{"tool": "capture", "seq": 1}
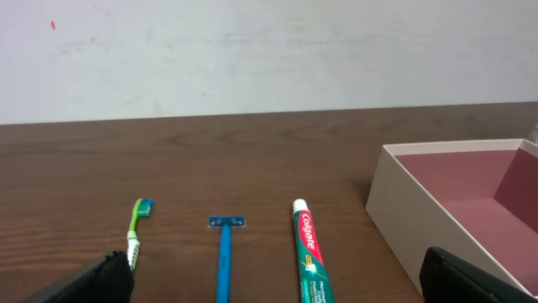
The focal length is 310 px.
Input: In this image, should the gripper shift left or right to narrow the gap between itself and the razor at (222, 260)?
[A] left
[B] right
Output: [A] left
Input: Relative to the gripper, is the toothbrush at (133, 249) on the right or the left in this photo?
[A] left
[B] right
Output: [A] left
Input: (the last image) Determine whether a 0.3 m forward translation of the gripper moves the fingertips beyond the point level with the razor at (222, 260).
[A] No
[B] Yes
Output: [B] Yes
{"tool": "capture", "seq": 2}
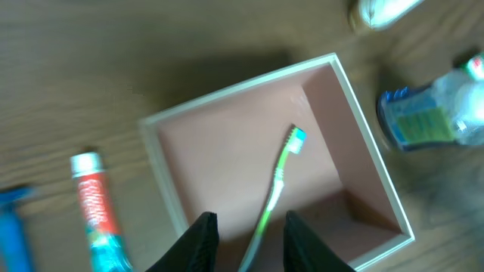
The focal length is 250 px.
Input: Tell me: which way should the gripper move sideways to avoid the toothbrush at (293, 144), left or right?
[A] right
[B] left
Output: [B] left
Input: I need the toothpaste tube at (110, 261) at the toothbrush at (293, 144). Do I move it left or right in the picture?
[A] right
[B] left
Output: [A] right
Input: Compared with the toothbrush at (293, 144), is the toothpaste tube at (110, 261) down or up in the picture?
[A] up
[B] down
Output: [B] down
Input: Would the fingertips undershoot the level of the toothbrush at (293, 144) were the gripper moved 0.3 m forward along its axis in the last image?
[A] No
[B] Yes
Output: [A] No
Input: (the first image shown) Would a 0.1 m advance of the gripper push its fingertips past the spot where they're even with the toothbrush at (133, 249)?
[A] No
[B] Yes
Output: [A] No
